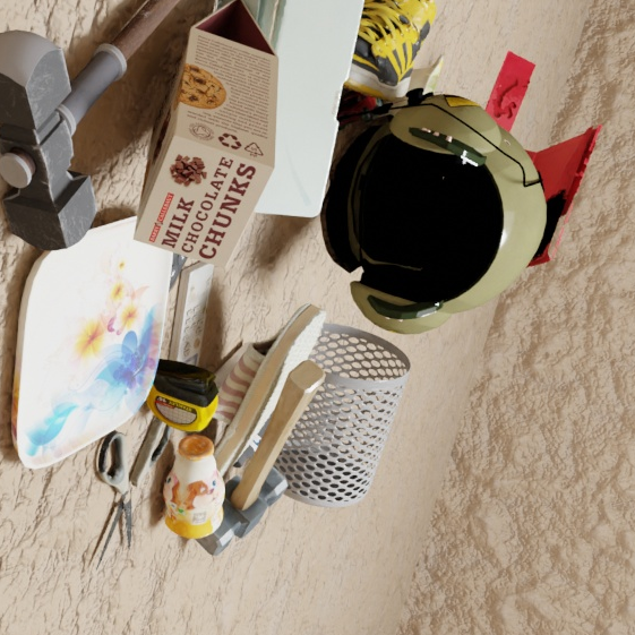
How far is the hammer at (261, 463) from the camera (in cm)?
107.2
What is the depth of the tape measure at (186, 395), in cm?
95.4
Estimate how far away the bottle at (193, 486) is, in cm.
105.3
